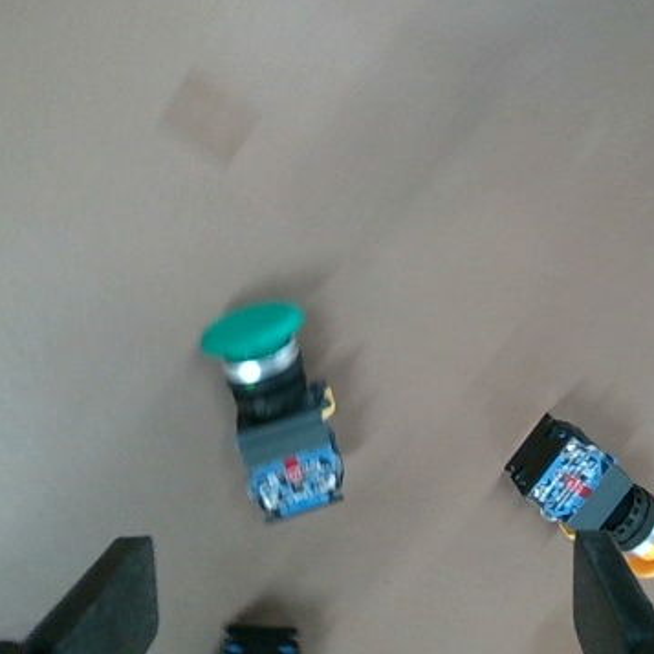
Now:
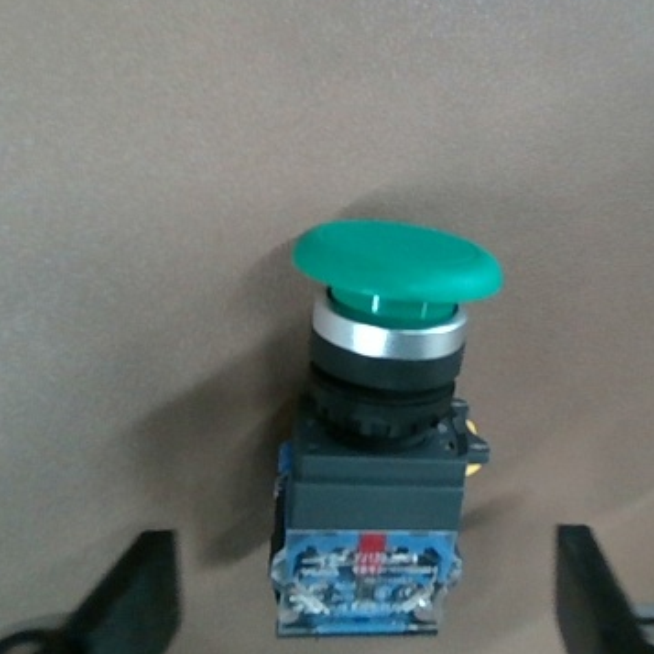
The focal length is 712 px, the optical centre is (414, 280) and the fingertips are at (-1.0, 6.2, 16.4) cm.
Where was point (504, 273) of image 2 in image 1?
[304, 314]
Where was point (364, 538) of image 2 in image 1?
[286, 462]
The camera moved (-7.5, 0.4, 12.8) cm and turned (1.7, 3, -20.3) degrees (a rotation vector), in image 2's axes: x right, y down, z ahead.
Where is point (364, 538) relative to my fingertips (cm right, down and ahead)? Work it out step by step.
Match in image 1: (286, 462)
Lens distortion: small
Without the rotation = (286, 462) rotated by (-1.7, -3, 20.3) degrees = (186, 423)
Parallax in x = 186 - 364 = -178 px
Pixels from centre = 186 - 414 = -228 px
Depth = (focal length * move right - pixels from centre * move ahead) / parallax = (712 * (-7.5) - (-228) * 12.8) / (-178) = (-5340 - (-2918.4)) / (-178) = -2421.6 / (-178) = 13.6 cm
Right of the camera = (x - centre x) * depth / focal length = (364 - 414) * 13.6 / 712 = -1.0 cm
Down from the camera = (y - centre y) * depth / focal length = (538 - 280) * 13.6 / 712 = 4.9 cm
Offset = (right, down, depth) - fingertips = (-1.0, 4.9, 13.6) - (-1.0, 6.2, 16.4) = (0.0, -1.3, -2.8) cm
Between the fingers? maybe
